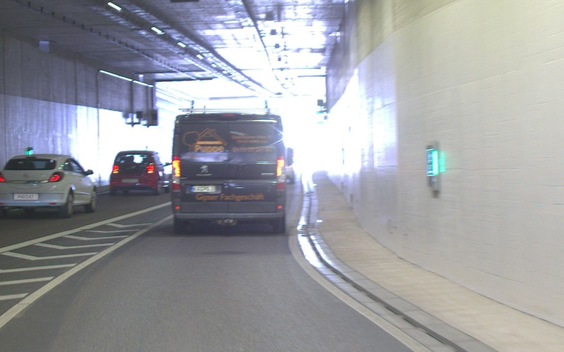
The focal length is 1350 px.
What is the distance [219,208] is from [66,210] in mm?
7636

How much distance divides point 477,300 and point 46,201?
57.4 feet

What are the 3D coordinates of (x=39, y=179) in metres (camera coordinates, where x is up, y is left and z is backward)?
(-0.07, 5.22, -29.19)

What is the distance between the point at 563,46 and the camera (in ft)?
35.9

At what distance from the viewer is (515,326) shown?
37.0ft

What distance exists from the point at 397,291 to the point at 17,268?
5.55 metres

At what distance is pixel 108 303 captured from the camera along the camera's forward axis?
1343 cm

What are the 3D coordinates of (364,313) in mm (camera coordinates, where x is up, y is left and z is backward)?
(-1261, -759, -12466)

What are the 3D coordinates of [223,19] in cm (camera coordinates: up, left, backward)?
(431, 161, -3751)

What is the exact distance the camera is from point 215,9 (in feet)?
114

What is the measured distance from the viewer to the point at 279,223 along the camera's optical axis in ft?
77.6

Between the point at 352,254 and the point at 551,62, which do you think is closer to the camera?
the point at 551,62

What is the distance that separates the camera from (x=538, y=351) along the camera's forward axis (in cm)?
992

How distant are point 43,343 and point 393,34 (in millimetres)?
10504

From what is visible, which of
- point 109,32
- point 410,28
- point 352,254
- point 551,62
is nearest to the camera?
point 551,62

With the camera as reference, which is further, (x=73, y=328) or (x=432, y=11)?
(x=432, y=11)

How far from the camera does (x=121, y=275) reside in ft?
53.9

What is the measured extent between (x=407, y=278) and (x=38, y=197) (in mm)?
15148

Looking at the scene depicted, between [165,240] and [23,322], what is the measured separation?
10671 millimetres

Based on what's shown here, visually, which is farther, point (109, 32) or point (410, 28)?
point (109, 32)

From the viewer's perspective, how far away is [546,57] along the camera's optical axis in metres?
11.4

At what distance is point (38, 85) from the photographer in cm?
4087

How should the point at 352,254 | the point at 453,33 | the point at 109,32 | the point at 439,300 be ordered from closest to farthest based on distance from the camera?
the point at 439,300 < the point at 453,33 < the point at 352,254 < the point at 109,32
